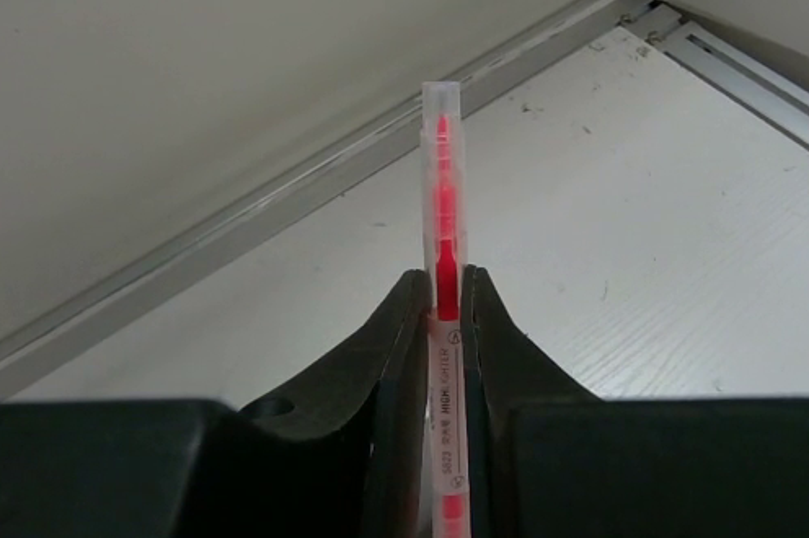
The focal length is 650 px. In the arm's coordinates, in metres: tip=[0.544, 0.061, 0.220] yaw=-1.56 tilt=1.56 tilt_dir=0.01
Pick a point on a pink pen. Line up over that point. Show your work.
Pink pen: pixel (444, 110)
Where the gripper would land: (448, 283)
Offset right in the image ≈ 0.001 m
Offset up in the image ≈ 0.029 m
Image right, in the arm's axes = (cos(yaw), sin(yaw)) = (cos(-1.56), sin(-1.56)) = (0.011, -1.000)
Image up, in the arm's axes = (-sin(yaw), cos(yaw)) = (1.000, 0.011)
Move = offset right × image right + offset up × image up = 0.001 × (0.011, -1.000) + 0.029 × (1.000, 0.011) = (0.029, -0.001) m
Target = tip + move = (0.544, 0.061) + (0.029, -0.001) = (0.573, 0.060) m
Length of the move = √(0.029² + (-0.001)²) = 0.029 m
Lined up already (within 0.02 m)? 0.029 ≥ 0.02, so no
